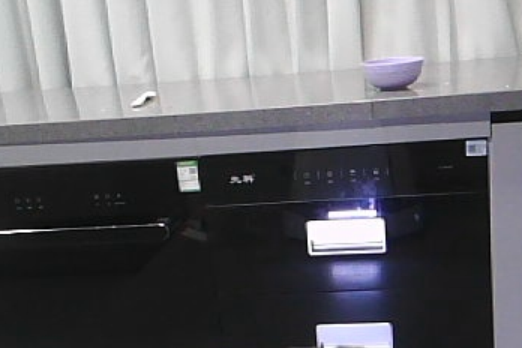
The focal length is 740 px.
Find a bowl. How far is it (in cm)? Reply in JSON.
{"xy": [390, 74], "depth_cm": 149.8}
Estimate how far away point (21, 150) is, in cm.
155.6
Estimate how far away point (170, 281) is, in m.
1.613
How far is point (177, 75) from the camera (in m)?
2.123
